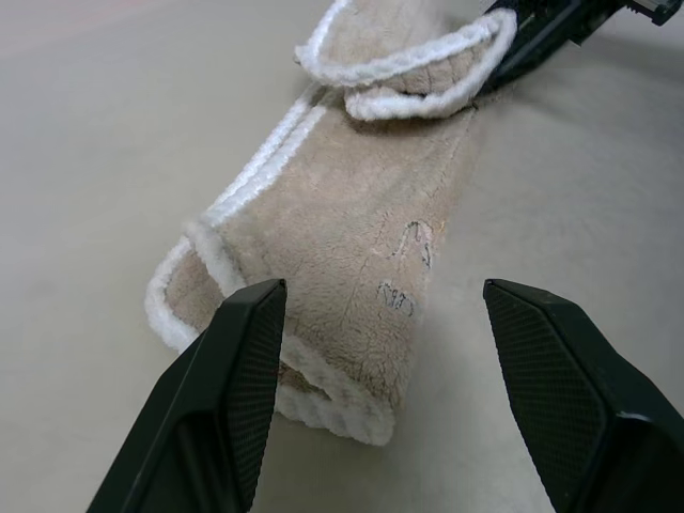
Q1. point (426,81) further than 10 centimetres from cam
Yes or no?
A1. Yes.

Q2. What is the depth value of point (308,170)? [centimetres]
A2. Its depth is about 19.2 centimetres.

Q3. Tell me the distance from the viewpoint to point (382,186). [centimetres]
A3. Its depth is about 18.8 centimetres.

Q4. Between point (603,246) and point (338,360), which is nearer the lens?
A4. Point (338,360) is closer.

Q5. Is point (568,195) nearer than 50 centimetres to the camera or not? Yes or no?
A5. Yes.

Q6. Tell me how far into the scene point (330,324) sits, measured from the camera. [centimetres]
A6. Depth: 13.5 centimetres.

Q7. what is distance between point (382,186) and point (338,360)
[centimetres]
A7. ~9.0 centimetres

